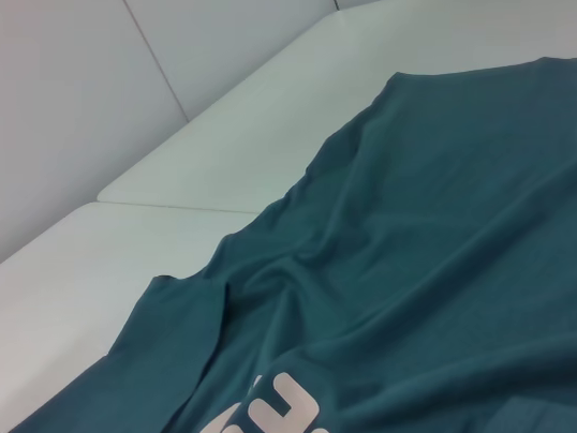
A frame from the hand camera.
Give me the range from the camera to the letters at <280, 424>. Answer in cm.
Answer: 37 cm
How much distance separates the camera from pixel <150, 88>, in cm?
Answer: 99 cm
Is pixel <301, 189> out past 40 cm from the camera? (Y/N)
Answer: Y
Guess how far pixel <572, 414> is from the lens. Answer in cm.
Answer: 31 cm
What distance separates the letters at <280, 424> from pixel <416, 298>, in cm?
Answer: 12 cm
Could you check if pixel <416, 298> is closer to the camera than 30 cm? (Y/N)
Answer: N
